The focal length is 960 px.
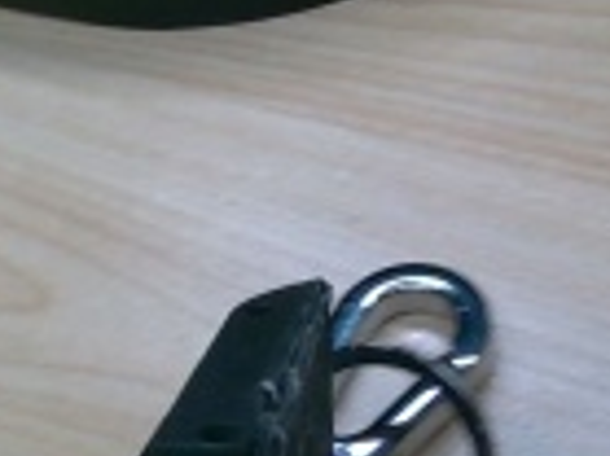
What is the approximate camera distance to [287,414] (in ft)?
0.260

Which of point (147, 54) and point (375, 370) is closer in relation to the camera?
point (375, 370)

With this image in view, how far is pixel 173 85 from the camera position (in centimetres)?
17.7

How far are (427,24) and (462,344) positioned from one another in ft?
0.229

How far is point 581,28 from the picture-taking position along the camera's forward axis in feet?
0.553

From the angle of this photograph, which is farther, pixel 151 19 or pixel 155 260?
pixel 151 19

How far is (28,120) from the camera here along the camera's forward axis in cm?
17.8

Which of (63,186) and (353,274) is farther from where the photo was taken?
(63,186)

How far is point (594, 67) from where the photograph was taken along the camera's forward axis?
6.39 inches

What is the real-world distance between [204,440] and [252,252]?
80 mm

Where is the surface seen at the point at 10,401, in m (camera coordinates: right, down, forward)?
(-0.041, 0.025, 0.142)

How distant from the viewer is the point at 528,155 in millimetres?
153

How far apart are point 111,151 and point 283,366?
9.5 centimetres

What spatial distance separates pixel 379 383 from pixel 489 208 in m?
0.035

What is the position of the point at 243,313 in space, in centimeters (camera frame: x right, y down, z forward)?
(-0.6, 0.9, 9.6)

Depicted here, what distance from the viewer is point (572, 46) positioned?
0.166 meters

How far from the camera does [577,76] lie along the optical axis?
0.162 m

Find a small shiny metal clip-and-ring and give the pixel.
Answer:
(397, 440)
